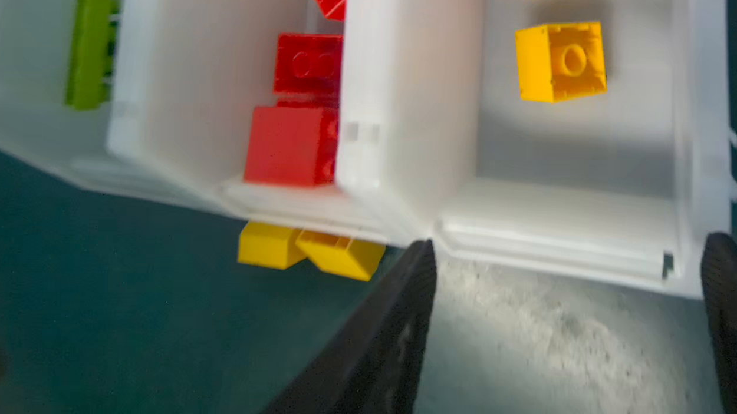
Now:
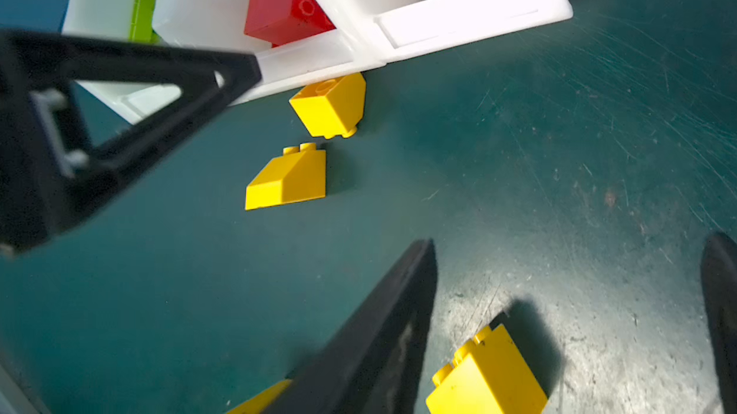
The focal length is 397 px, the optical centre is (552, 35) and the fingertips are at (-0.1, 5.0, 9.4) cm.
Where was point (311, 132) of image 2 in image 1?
[320, 267]
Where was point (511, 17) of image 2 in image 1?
[621, 270]
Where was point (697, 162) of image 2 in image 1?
out of view
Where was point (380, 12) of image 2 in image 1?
[440, 211]
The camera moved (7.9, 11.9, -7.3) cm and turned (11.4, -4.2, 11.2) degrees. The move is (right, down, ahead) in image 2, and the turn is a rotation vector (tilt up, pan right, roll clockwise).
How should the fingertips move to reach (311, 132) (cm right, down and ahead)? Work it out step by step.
In image 1: (320, 267)
Lens distortion: small
Without the rotation = (320, 267) rotated by (-11.4, 4.2, -11.2) degrees = (386, 422)
Shift in y = 422 − 132 = 290 px
Pixels from centre = 422 − 35 = 387 px
Depth = (focal length × move down − pixels from centre × move ahead) ÷ shift = (397 × 11.9 − 387 × (-7.3)) ÷ 290 = (4724.3 − (-2825.1)) ÷ 290 = 7549.4 ÷ 290 = 26.0 cm
Right of the camera ≈ -15.8 cm
Down from the camera ≈ 6.0 cm
From the fingertips = (right, down, depth) − fingertips = (-15.8, 6.0, 26.0) − (-0.1, 5.0, 9.4) = (-15.7, 1.0, 16.6) cm
Is that point where the fingertips would close? no
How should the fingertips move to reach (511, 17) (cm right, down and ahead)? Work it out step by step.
In image 1: (621, 270)
Lens distortion: small
Without the rotation = (621, 270) rotated by (-11.4, 4.2, -11.2) degrees = (726, 374)
Shift in y = 374 − 17 = 357 px
Pixels from centre = 374 − 35 = 339 px
Depth = (focal length × move down − pixels from centre × move ahead) ÷ shift = (397 × 11.9 − 339 × (-7.3)) ÷ 357 = (4724.3 − (-2474.7)) ÷ 357 = 7199 ÷ 357 = 20.2 cm
Right of the camera = (x − centre x) × depth ÷ focal length = (511 − 552) × 20.2 ÷ 397 = -2.1 cm
Down from the camera = (y − centre y) × depth ÷ focal length = (17 − 35) × 20.2 ÷ 397 = -0.9 cm
From the fingertips = (right, down, depth) − fingertips = (-2.1, -0.9, 20.2) − (-0.1, 5.0, 9.4) = (-2.0, -5.9, 10.8) cm
Is that point where the fingertips would close? no
